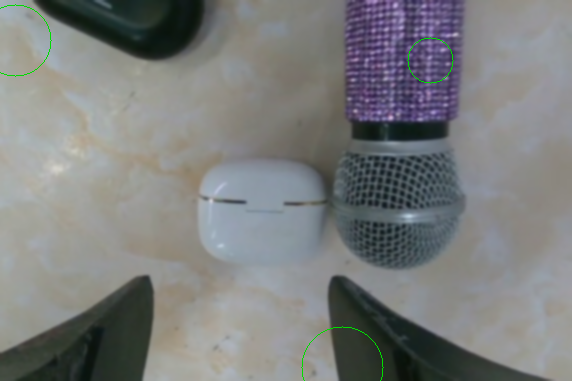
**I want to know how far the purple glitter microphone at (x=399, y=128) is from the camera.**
15.4 centimeters

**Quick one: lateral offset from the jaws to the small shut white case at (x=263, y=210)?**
0.8 centimeters right

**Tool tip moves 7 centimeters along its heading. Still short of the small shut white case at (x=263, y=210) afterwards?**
No

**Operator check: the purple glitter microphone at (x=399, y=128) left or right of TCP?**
Right

